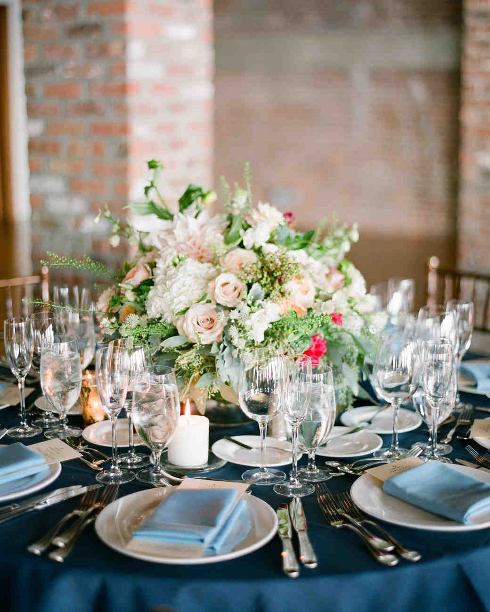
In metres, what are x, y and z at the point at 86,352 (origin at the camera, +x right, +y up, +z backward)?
(-0.42, -0.12, -2.01)

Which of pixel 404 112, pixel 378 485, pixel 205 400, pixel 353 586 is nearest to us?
pixel 353 586

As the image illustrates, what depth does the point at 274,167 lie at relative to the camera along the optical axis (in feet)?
30.0

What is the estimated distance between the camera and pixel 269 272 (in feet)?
5.79

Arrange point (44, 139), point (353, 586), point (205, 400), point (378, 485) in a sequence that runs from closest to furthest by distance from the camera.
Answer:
point (353, 586), point (378, 485), point (205, 400), point (44, 139)

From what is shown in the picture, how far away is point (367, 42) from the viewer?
827cm

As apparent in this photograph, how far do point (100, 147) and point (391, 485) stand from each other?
2585 millimetres

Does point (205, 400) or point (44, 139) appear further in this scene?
point (44, 139)

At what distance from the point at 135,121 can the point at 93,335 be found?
1.70 metres

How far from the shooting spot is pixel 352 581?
117cm

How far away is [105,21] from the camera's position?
11.2 feet

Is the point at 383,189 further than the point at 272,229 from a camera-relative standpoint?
Yes

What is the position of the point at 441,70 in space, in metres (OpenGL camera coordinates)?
(2.06, 2.47, -7.89)

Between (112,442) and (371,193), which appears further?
(371,193)

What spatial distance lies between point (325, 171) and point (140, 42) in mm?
5636

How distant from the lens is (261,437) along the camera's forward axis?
1539mm

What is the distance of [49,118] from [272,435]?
8.20 ft

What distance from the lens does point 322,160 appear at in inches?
349

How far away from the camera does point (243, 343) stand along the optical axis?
1685mm

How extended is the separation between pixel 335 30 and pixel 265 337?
7417 mm

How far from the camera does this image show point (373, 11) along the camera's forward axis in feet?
26.6

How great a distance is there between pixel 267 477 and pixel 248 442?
0.20 m

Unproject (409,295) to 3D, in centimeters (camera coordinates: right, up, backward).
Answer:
(59, 4, -269)
